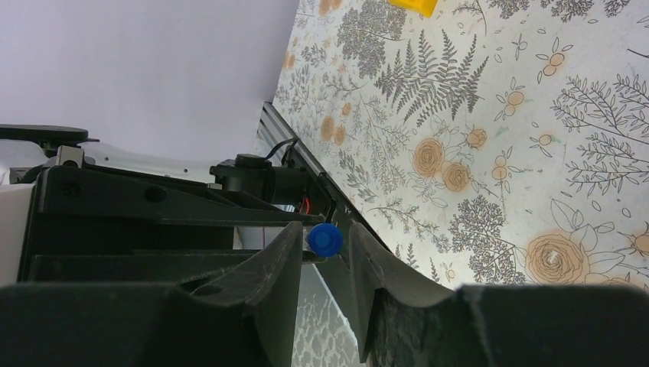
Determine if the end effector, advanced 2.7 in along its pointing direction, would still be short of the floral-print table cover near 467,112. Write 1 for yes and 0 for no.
1
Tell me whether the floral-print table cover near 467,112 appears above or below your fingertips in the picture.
Above.
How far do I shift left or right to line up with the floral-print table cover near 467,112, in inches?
Right 5.1 in.
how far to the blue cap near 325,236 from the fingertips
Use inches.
0.8 in.
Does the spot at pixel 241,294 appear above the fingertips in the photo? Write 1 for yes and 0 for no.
0.
